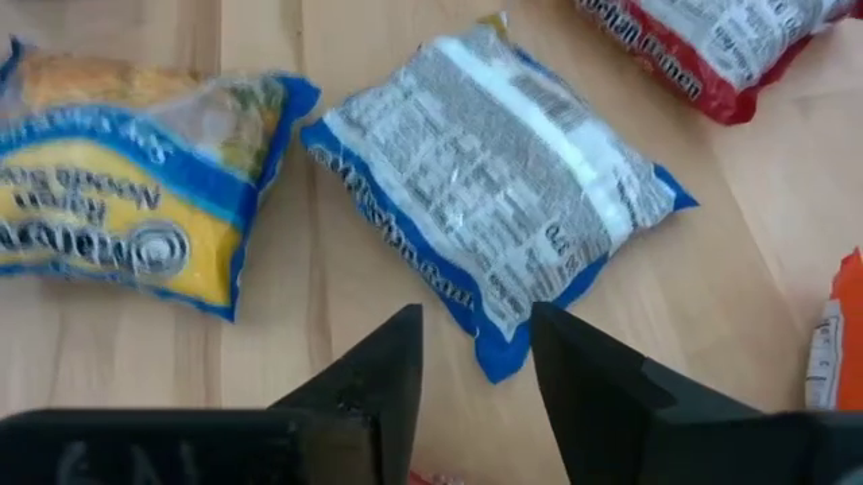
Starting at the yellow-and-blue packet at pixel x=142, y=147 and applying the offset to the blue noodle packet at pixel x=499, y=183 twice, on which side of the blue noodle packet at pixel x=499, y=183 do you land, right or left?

Right

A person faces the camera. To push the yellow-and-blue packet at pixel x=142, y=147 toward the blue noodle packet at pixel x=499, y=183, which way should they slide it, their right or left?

Left

